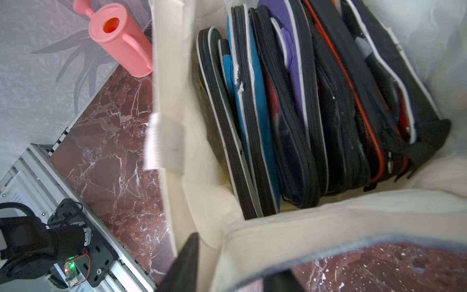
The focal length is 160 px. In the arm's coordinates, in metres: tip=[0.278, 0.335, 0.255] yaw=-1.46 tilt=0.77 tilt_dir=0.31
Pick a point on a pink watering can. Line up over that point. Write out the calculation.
Pink watering can: at (115, 31)
Going straight down, the gripper lands at: (252, 210)
Gap right in the picture ≈ -0.264 m
Gap up in the picture ≈ 0.329 m
Picture right, in the arm's axes = (cos(yaw), sin(yaw)) = (cos(-1.46), sin(-1.46)) = (0.111, -0.994)
Picture up, in the arm's axes = (-sin(yaw), cos(yaw)) = (0.994, 0.111)
Move = gap right × picture right + gap up × picture up = -0.264 × (0.111, -0.994) + 0.329 × (0.994, 0.111) = (0.298, 0.299) m
Target = tip + move = (0.278, 0.335) + (0.298, 0.299) = (0.576, 0.634) m
Length of the move = √(0.298² + 0.299²) = 0.422 m
Already lined up (within 0.02 m)? 0.422 ≥ 0.02, so no
